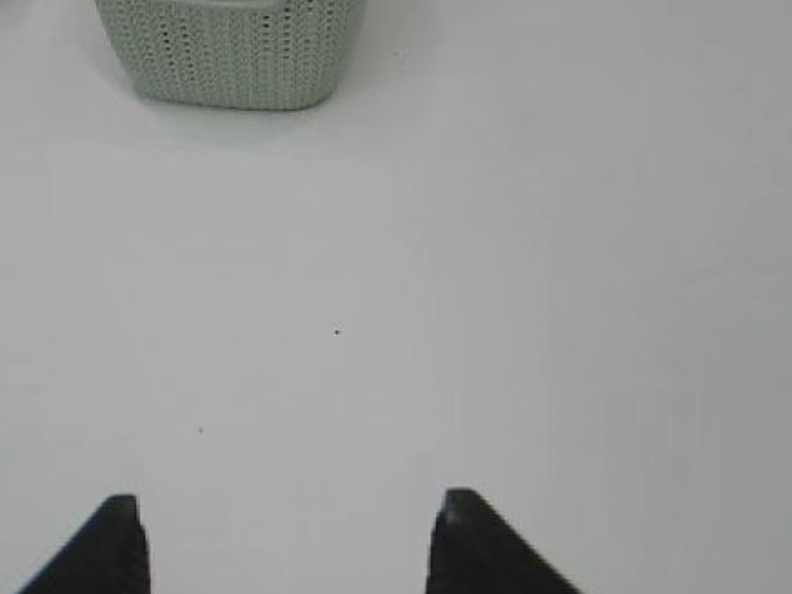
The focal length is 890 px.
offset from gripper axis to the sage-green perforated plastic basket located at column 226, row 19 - 2.2 cm left, 3.0 cm up
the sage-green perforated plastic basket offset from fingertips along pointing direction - 37.6 cm
